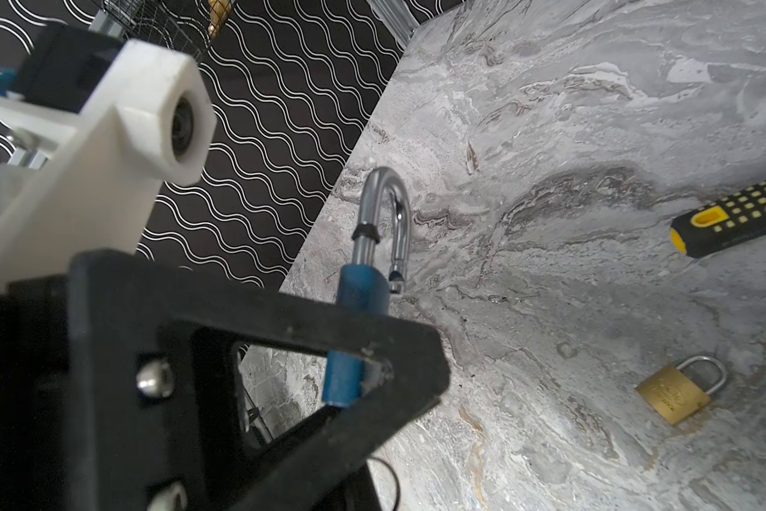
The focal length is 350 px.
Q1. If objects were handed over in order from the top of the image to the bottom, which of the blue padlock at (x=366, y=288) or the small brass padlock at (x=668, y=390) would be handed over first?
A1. the blue padlock

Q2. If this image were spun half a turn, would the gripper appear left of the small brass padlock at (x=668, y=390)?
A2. no

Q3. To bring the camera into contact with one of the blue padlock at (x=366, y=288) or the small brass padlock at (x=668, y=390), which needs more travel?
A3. the small brass padlock

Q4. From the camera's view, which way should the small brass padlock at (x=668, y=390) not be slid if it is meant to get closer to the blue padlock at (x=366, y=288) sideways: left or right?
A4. right

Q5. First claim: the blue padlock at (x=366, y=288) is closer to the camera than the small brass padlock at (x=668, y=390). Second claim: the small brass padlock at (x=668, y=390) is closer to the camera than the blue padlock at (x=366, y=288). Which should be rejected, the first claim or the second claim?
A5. the second claim

